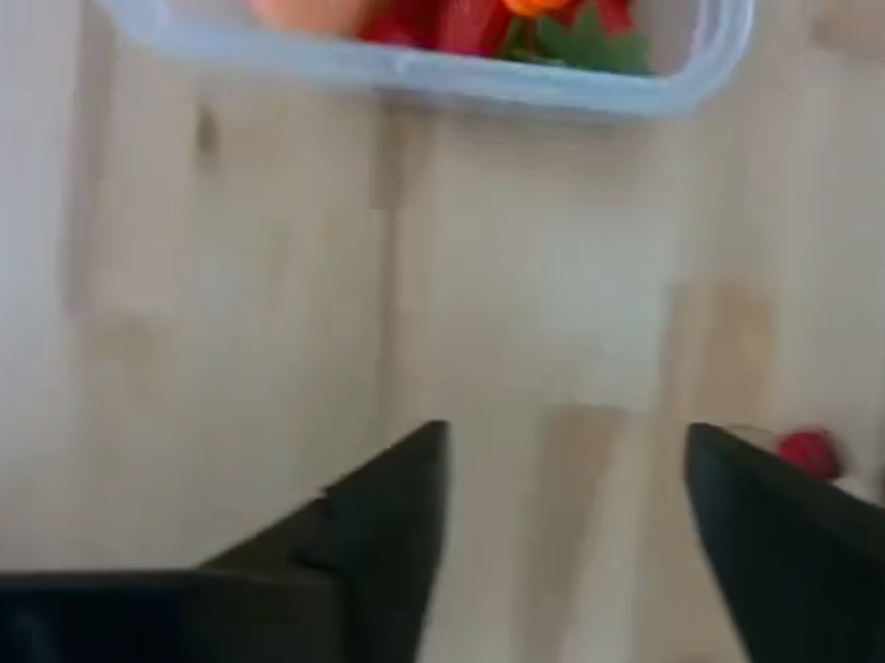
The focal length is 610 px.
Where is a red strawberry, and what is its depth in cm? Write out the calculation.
Location: (465, 30)
Opposite edges: (437, 28), (506, 28)
Apparent span = 506 - 437 = 69 px
Actual span ≈ 2.4 cm
Distance = focal length * actual span / apparent span = 610 * 2.4 / 69 = 21.2 cm
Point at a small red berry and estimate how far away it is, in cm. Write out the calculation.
Location: (805, 447)
Opposite edges: (787, 433), (842, 469)
Apparent span = sqrt((842 - 787)^2 + (469 - 433)^2) = 66 px
Actual span ≈ 2.7 cm
Distance = focal length * actual span / apparent span = 610 * 2.7 / 66 = 25.0 cm
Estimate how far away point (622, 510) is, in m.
0.241
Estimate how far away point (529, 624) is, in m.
0.245
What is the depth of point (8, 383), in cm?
22.1
